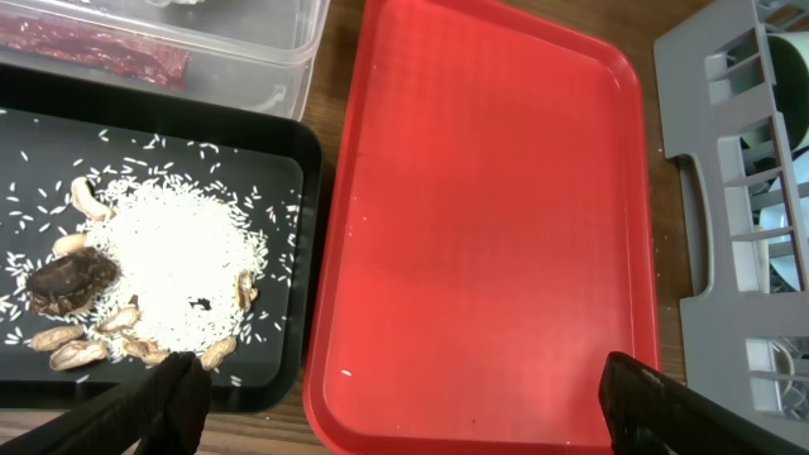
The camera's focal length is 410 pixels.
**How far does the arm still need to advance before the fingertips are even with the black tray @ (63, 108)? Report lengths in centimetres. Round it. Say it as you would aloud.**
Twenty centimetres.

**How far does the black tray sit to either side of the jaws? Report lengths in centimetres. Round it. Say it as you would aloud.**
Twenty-two centimetres left.

